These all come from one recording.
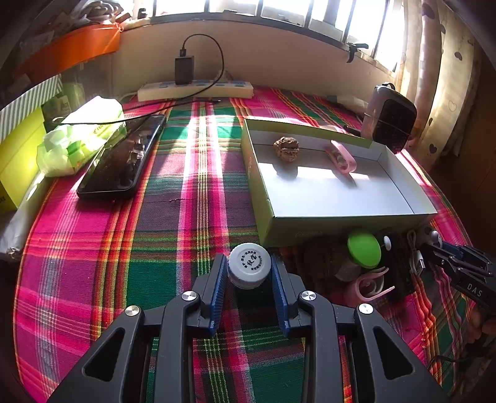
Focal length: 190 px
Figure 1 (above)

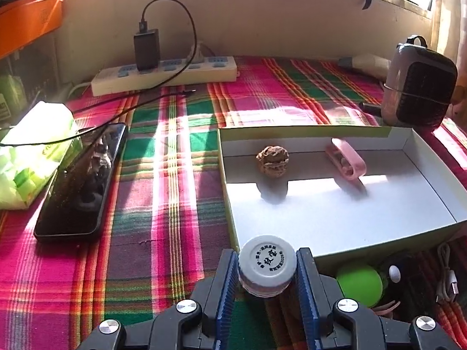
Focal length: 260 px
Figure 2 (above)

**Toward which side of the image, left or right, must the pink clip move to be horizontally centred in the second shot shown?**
left

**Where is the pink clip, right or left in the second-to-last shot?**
right

